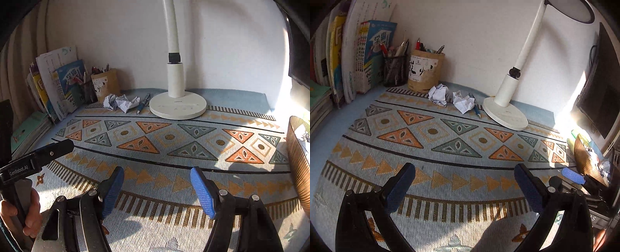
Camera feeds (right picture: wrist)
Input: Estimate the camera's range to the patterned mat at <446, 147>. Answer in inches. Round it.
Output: About 8 in.
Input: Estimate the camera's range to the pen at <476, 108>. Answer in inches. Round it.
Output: About 12 in.
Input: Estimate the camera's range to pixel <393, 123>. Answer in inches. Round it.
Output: About 8 in.
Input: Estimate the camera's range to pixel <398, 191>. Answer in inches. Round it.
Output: About 3 in.
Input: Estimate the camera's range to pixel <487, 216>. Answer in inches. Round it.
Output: About 5 in.
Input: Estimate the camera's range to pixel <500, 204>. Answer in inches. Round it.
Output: About 6 in.
